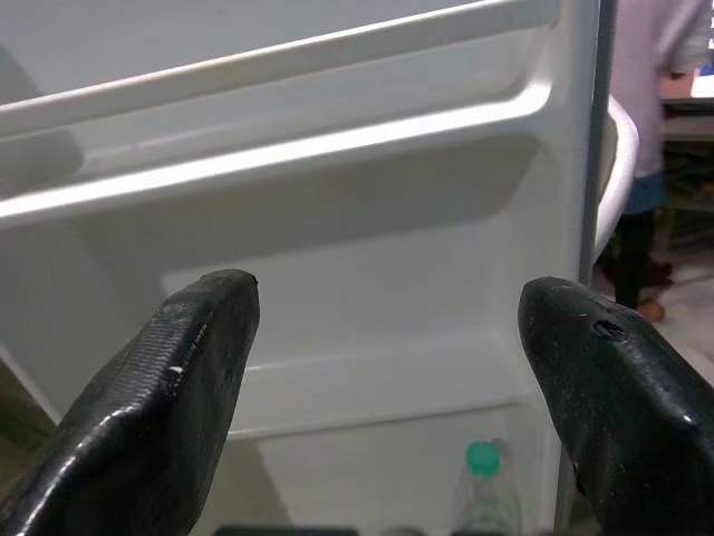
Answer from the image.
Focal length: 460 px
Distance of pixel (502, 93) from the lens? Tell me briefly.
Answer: 22.3 cm from the camera.
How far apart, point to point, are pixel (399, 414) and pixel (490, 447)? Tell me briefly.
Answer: Just about 9.8 cm.
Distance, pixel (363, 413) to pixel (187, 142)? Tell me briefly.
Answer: About 24.7 cm, straight-line.
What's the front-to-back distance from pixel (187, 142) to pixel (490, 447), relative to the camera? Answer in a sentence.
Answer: Depth difference is 15.6 cm.
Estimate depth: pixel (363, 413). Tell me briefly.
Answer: Looks like 36.9 cm.
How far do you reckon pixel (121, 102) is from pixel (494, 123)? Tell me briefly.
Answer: Approximately 17.6 cm.
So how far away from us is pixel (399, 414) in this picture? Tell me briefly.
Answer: Around 36.6 cm.
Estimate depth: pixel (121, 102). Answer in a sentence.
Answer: It's about 20.3 cm away.
